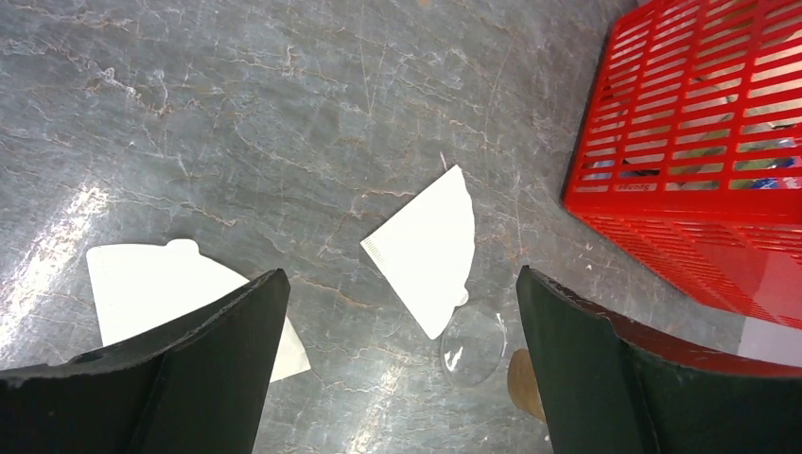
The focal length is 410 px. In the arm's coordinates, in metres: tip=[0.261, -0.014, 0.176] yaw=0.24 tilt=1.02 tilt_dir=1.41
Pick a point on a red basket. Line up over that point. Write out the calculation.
Red basket: at (683, 182)
Spot straight below the gripper: (277, 257)
Offset right in the picture ≈ 0.306 m
Offset up in the picture ≈ 0.062 m
Picture right, in the arm's axes = (cos(yaw), sin(yaw)) = (cos(0.24), sin(0.24)) = (0.971, 0.238)
Picture up, in the arm's axes = (-sin(yaw), cos(yaw)) = (-0.238, 0.971)
Move = offset right × picture right + offset up × picture up = 0.306 × (0.971, 0.238) + 0.062 × (-0.238, 0.971) = (0.282, 0.133) m
Target = tip + move = (0.261, -0.014) + (0.282, 0.133) = (0.543, 0.119) m
Length of the move = √(0.282² + 0.133²) = 0.312 m
Lined up to begin with (within 0.02 m)? 0.312 ≥ 0.02, so no
